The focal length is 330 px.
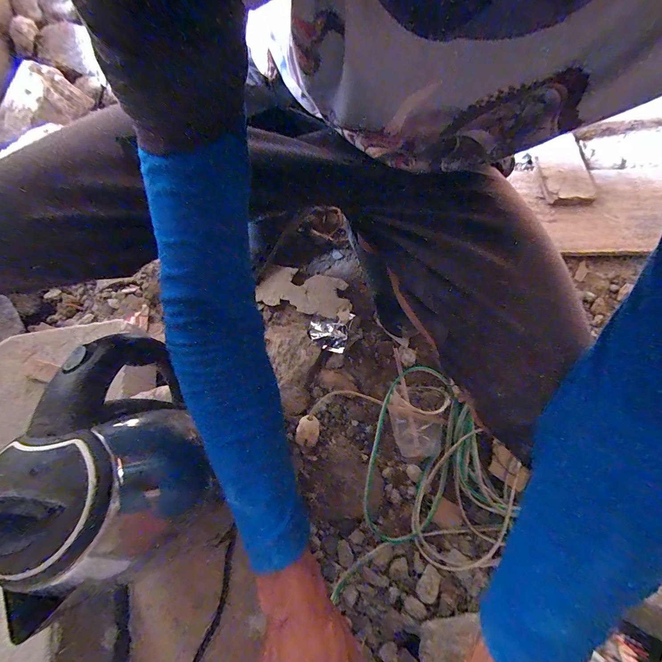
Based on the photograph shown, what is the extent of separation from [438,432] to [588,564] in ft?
1.052

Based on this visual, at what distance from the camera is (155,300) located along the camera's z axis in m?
0.642

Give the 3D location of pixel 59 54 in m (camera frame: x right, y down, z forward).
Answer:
(-0.668, -0.681, 0.809)

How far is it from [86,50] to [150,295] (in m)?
0.786

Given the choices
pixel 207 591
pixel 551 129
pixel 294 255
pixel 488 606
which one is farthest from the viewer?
pixel 294 255

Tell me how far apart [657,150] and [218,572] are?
3.622 ft

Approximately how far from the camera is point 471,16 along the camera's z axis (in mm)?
134

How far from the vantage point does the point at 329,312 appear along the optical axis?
0.606m

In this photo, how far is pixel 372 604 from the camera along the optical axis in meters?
0.465

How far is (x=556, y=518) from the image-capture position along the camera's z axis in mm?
230

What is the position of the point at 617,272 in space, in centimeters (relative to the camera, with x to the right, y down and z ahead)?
(55.0, -11.2, 63.1)

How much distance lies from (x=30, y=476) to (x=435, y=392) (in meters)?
0.516

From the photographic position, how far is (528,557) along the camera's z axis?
236 mm

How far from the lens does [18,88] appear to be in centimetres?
68.0

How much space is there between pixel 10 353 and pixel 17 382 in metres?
0.046

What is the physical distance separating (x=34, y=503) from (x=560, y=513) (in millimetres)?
341

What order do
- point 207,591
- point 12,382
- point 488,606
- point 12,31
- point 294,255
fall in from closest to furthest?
point 488,606
point 207,591
point 12,382
point 294,255
point 12,31

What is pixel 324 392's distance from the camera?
56.1cm

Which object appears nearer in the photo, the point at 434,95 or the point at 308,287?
the point at 434,95

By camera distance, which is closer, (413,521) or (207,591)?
(207,591)

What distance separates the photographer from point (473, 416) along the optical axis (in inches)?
20.44

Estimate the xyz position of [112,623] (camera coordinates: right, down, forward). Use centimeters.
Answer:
(-22.9, 30.8, 34.6)

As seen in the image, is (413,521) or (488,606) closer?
(488,606)
